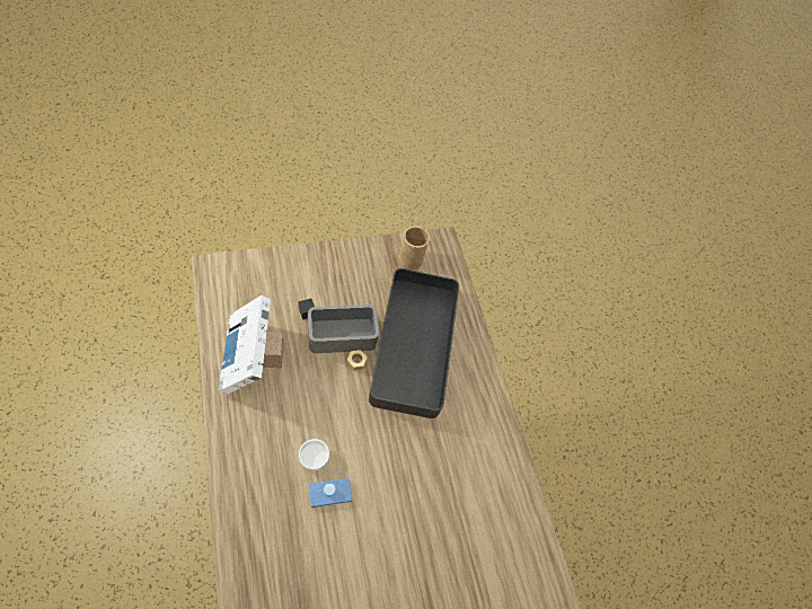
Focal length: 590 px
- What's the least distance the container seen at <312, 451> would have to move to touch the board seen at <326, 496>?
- 20 mm
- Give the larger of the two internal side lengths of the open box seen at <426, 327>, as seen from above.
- 273 mm
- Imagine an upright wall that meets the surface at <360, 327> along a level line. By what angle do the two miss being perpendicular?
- 0°
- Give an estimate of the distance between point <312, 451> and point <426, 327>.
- 323 mm
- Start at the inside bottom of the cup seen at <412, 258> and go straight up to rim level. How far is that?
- 76 mm
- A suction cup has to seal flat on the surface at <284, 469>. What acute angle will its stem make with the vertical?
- 0°
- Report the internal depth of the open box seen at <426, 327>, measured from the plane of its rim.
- 40 mm
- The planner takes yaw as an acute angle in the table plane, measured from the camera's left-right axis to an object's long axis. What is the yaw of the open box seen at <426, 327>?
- 81°
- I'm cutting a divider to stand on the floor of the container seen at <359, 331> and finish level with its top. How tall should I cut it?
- 45 mm
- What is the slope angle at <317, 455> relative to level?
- 0°
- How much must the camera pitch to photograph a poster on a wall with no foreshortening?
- 59°
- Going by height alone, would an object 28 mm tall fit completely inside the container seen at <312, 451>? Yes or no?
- no
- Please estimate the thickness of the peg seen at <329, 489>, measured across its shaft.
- 18 mm
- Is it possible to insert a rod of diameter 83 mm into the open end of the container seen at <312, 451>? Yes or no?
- no
